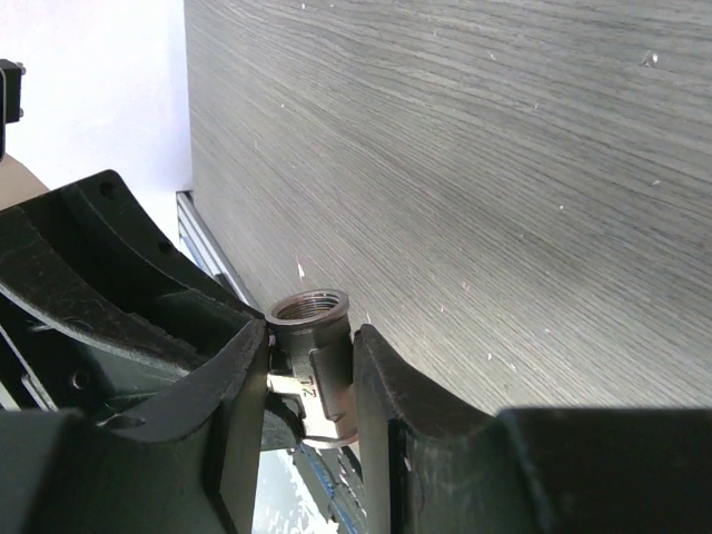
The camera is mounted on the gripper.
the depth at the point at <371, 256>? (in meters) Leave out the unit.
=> 0.293
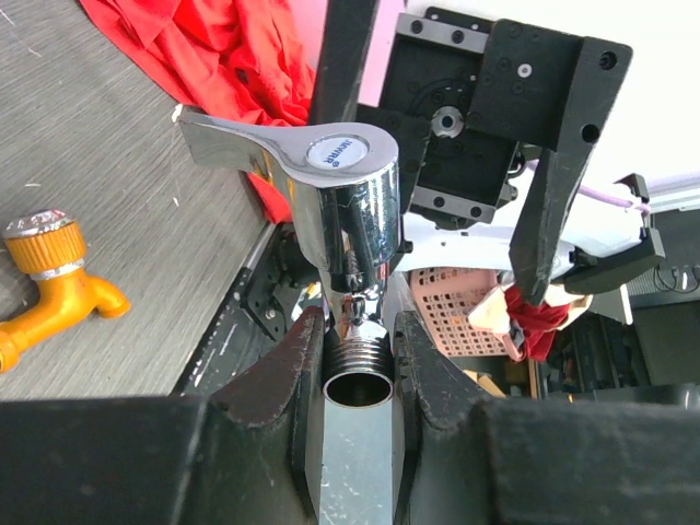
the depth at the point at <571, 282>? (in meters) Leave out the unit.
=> 0.513
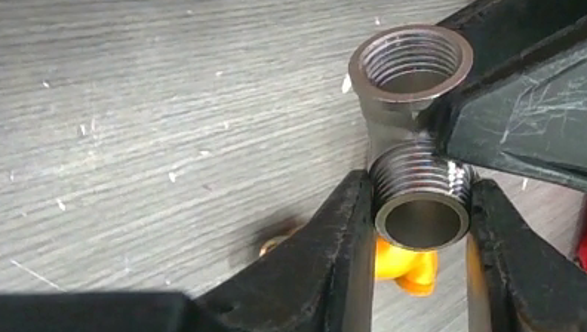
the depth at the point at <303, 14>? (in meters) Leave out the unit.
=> 0.236
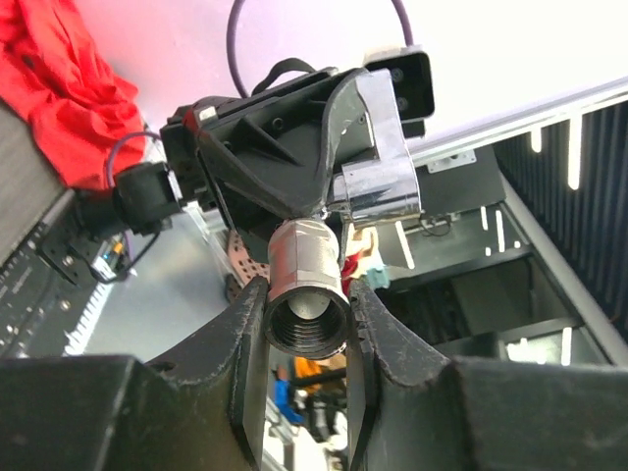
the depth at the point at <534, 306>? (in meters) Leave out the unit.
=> 4.490
